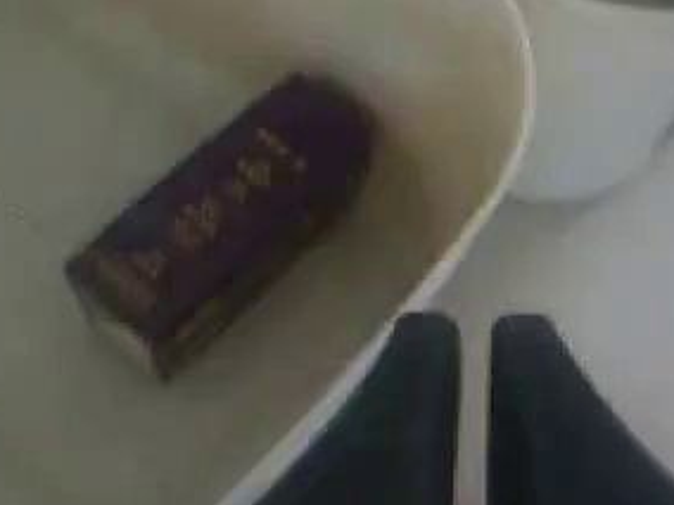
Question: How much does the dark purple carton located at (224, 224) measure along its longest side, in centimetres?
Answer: 9.3

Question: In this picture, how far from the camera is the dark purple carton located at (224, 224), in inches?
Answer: 12.8

